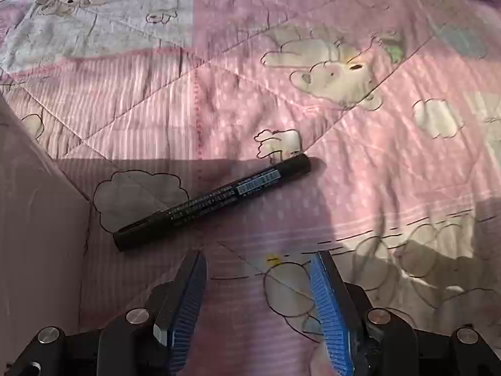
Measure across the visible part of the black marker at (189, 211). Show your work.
Real size ~ 13.5 cm
Edges: (115, 244), (309, 159)
Size in the image = sqrt((309 - 115)**2 + (244 - 159)**2) = 212 px
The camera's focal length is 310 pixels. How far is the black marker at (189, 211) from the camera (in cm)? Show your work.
Depth = focal length * real size / size in the image = 310 * 13.5 / 212 = 19.7 cm
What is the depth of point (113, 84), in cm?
23.1
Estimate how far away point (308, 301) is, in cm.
17.1
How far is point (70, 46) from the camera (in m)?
0.250
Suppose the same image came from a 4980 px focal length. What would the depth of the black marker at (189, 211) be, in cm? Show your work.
Depth = focal length * real size / size in the image = 4980 * 13.5 / 212 = 317.1 cm
